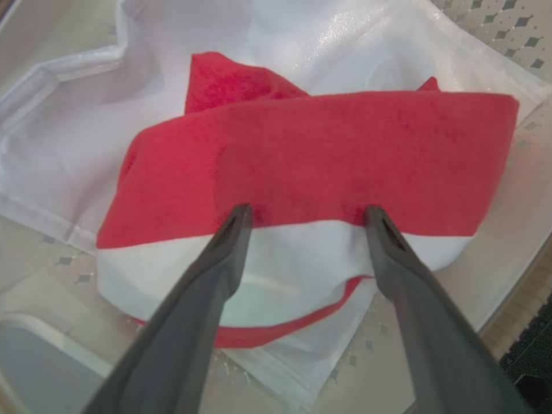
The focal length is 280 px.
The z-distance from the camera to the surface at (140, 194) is 122 mm.
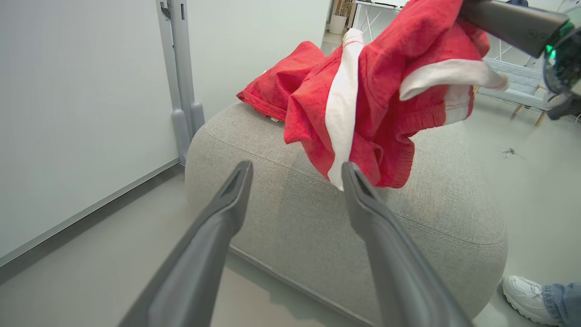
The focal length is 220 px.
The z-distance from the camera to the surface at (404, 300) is 53 mm.
